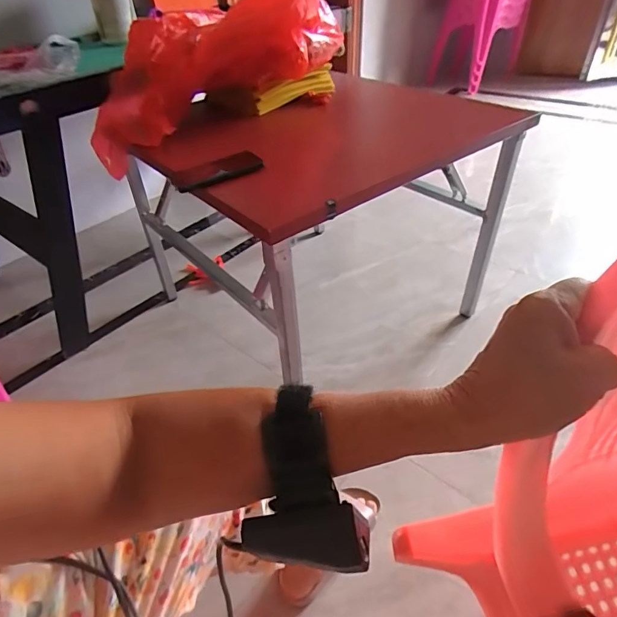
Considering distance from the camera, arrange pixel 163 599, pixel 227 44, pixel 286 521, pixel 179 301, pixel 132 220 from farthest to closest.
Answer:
pixel 132 220
pixel 179 301
pixel 227 44
pixel 163 599
pixel 286 521

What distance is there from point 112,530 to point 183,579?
0.232 metres

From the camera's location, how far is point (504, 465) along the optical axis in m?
0.289

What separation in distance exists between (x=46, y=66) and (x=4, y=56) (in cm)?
23.9

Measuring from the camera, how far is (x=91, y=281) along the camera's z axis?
1.425 meters

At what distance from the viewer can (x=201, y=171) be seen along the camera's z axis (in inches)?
33.23

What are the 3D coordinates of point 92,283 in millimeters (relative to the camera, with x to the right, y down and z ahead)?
(-717, -83, 1420)

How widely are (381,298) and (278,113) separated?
2.040ft

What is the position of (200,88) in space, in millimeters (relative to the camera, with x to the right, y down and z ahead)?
(-226, -460, 900)

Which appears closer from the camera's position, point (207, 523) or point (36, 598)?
point (36, 598)

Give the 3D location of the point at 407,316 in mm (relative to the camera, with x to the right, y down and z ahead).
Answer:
(290, 22, 1342)

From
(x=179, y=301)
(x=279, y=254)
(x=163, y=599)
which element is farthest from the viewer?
(x=179, y=301)

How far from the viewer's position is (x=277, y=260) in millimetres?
665

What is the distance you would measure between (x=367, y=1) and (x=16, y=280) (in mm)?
1988

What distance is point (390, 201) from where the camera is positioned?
5.162 feet

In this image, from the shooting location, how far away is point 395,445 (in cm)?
27.0

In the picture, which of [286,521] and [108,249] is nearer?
[286,521]

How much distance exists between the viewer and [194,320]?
1325 millimetres

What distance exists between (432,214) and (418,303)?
1.437 ft

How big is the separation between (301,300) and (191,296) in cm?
34.3

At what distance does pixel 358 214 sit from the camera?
1604mm

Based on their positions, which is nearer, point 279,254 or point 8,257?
point 279,254

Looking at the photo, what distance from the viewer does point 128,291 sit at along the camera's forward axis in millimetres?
1388
